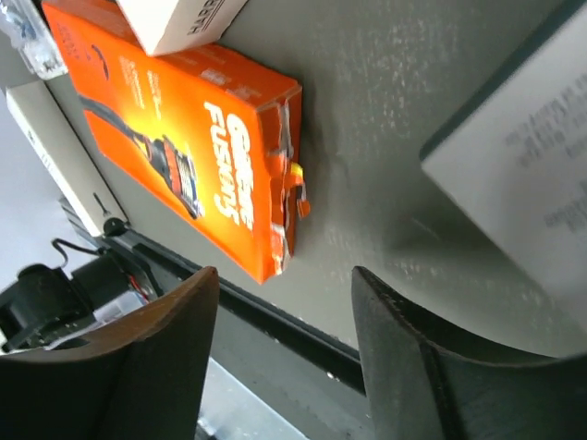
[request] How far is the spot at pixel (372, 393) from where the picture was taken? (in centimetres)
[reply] The camera is 11.1 centimetres from the spot at pixel (372, 393).
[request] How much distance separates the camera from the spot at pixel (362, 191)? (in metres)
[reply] Approximately 0.140 metres.
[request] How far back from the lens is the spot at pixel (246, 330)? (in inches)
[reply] Estimated at 12.1 inches.
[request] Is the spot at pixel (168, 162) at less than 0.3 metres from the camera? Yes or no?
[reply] Yes.
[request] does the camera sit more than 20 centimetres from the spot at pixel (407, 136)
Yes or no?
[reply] No.
